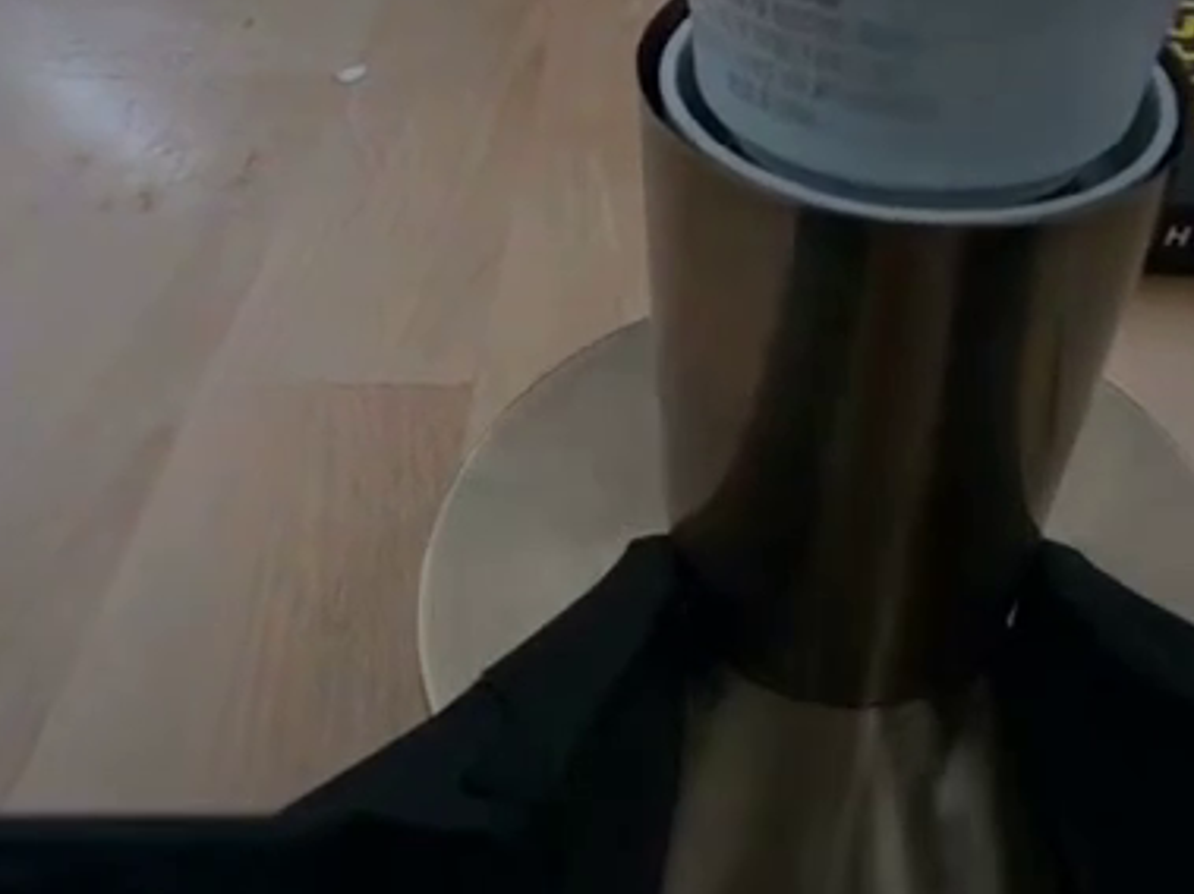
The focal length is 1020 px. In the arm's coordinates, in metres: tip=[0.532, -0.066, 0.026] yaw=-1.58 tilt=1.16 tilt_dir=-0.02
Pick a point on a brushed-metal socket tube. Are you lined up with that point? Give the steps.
Brushed-metal socket tube: at (877, 426)
Where the gripper would land if it went straight down: (827, 707)
Gap right in the image ≈ -0.002 m
Gap up in the image ≈ -0.013 m (as if seen from straight overhead; perspective puts the point's pixel above the landing spot)
Image right, in the arm's axes = (cos(yaw), sin(yaw)) = (cos(-1.58), sin(-1.58)) = (-0.009, -1.000)
Image up, in the arm's axes = (-sin(yaw), cos(yaw)) = (1.000, -0.009)
Move = gap right × image right + gap up × image up = -0.002 × (-0.009, -1.000) + (-0.013) × (1.000, -0.009) = (-0.013, 0.002) m
Goal = tip + move = (0.532, -0.066) + (-0.013, 0.002) = (0.519, -0.064) m
Distance to move = √((-0.013)² + 0.002²) = 0.013 m
Lined up (within 0.02 m)? 0.013 < 0.02, so yes
